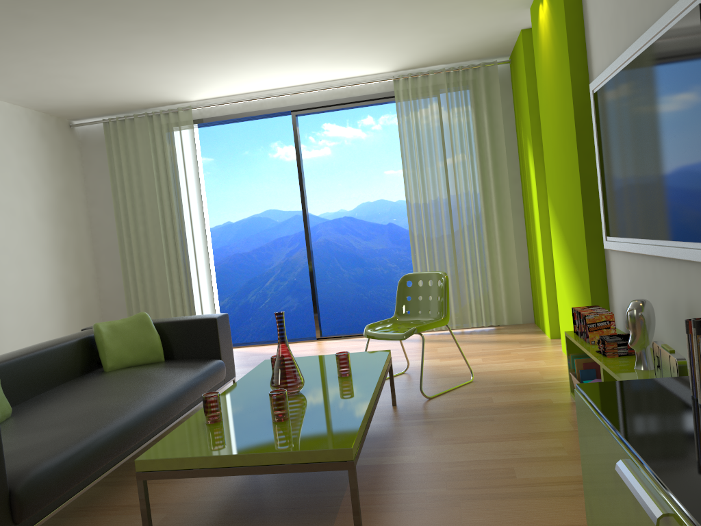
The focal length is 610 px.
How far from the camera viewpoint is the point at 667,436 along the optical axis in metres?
1.28

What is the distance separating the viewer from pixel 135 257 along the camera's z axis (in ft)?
21.4

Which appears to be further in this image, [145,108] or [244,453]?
[145,108]

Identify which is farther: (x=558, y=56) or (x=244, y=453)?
(x=558, y=56)

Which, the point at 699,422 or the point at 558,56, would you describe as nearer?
the point at 699,422

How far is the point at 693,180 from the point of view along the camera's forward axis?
7.15ft

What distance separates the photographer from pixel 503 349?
5.02 m

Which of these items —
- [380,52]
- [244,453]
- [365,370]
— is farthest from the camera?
[380,52]

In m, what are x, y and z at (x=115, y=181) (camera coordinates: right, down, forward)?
(-2.54, -0.88, 6.56)

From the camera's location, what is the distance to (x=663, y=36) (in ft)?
7.59

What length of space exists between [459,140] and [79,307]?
4.28 metres

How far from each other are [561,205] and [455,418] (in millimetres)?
1728

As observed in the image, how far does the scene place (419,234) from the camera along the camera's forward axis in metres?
6.09

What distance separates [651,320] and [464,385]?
1.69m

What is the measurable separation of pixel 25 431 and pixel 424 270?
13.5ft

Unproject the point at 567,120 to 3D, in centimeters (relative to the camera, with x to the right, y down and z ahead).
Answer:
(134, -88, 374)

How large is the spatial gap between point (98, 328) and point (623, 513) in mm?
3438

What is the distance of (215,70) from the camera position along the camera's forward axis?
209 inches

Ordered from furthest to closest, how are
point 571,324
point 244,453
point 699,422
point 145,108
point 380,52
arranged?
1. point 145,108
2. point 380,52
3. point 571,324
4. point 244,453
5. point 699,422

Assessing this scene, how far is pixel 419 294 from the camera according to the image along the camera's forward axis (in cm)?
434

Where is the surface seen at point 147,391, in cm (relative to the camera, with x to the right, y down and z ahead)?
(-109, 69, 326)

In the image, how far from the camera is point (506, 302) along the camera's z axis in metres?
5.98

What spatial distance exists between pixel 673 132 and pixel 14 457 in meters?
2.81
